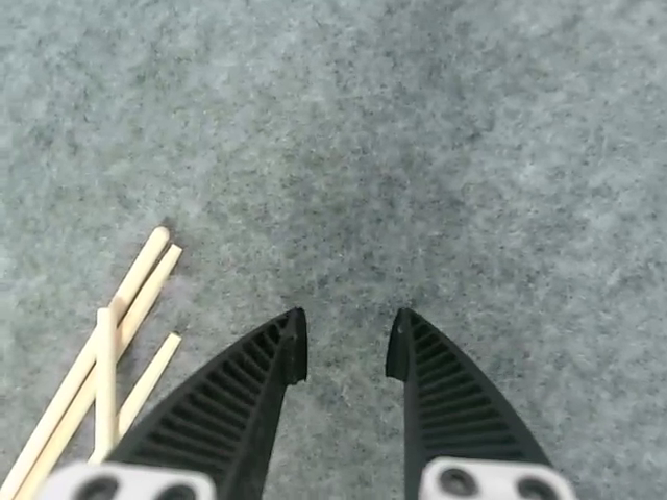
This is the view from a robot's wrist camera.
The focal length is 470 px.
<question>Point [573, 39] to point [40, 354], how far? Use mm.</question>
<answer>205 mm</answer>
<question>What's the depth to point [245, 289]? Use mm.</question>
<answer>156 mm</answer>
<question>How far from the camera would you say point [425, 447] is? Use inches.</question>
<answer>3.3 in</answer>
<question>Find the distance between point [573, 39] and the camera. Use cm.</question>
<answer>14.4 cm</answer>
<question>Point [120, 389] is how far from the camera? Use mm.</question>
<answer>160 mm</answer>
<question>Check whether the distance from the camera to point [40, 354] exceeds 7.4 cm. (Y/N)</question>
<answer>Y</answer>
